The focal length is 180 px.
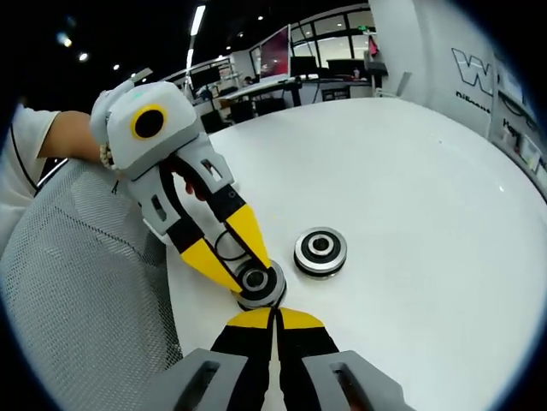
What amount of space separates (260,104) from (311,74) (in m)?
0.916

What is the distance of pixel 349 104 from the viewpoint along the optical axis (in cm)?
55.2

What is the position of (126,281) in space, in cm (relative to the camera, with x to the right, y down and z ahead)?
(-16.6, 7.0, 14.0)

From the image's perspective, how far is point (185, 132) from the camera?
122mm

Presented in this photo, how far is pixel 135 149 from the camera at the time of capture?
3.82 inches

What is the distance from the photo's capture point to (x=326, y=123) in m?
0.394

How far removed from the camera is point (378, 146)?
0.278 m

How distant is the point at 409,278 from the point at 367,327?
0.057 meters

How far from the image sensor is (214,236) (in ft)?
0.635

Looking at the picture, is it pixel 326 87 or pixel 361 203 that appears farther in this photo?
pixel 326 87

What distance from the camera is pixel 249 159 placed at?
31.3 centimetres

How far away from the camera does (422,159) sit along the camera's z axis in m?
0.232

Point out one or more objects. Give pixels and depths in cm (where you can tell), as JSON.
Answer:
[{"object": "metal wheel", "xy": [261, 285], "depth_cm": 12.3}, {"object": "dark rubber ring", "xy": [246, 295]}]

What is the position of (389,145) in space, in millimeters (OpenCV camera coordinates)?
(220, -141, 279)

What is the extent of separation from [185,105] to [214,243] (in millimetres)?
140

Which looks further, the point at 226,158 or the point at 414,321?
the point at 226,158

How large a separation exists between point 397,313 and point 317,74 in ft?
9.268

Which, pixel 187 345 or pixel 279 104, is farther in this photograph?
pixel 279 104
